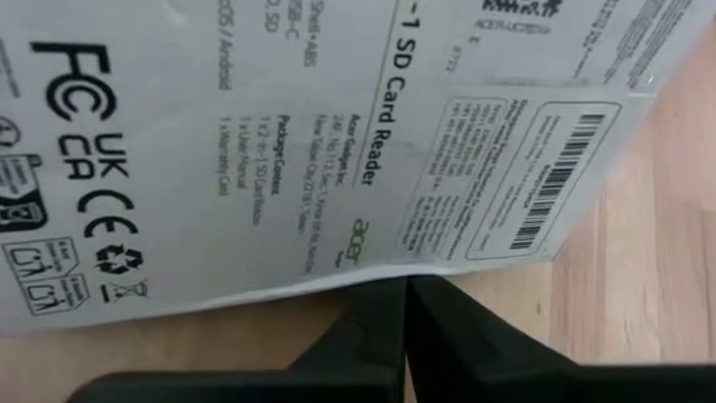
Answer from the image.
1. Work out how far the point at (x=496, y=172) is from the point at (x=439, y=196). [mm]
Around 12 mm, point to point.
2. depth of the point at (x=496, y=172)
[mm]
Somewhere near 82 mm.
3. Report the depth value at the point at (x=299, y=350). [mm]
Roughly 90 mm from the viewpoint.
